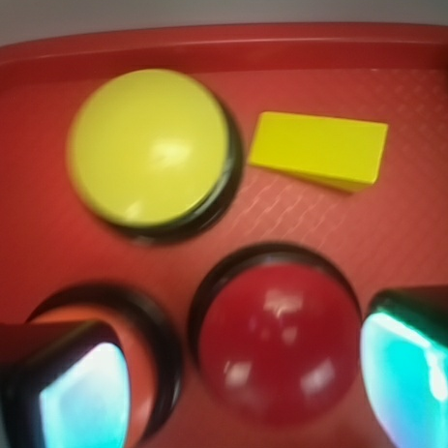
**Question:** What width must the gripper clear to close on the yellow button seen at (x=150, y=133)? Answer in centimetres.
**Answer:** around 7.1 centimeters

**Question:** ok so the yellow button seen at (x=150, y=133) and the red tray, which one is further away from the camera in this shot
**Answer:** the red tray

